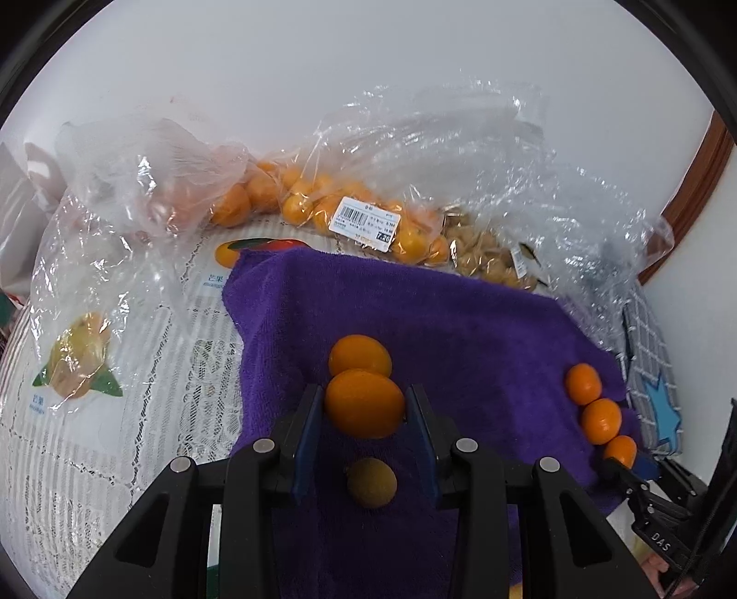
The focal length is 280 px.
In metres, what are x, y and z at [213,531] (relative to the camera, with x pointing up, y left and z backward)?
(-0.101, 0.073, -0.092)

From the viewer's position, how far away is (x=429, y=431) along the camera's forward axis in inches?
3.27

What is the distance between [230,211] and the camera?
0.213 m

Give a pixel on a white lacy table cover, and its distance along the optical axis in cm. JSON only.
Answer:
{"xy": [138, 369], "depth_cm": 12.9}

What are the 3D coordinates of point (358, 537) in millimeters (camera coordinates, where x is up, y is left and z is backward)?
(-106, 3, -109)

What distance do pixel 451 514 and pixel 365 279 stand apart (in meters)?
0.158

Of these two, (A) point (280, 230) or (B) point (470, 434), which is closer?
(B) point (470, 434)

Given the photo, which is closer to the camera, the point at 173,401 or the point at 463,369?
the point at 173,401

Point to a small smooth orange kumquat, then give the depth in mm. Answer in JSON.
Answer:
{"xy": [365, 402], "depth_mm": 112}

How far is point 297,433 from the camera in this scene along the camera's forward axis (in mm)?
82

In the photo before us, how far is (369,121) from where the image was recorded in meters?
0.236

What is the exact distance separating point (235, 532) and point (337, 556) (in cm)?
8.8

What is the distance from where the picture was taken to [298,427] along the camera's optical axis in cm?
8.5

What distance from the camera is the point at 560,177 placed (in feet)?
0.746

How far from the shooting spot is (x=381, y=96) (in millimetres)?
223

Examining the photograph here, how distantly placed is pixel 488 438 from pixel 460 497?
4.71 inches

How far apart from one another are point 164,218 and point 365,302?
0.524 ft

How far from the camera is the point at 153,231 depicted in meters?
0.150

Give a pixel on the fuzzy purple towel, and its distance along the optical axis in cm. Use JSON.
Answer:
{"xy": [470, 332], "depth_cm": 22.2}

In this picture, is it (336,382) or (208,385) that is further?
(208,385)
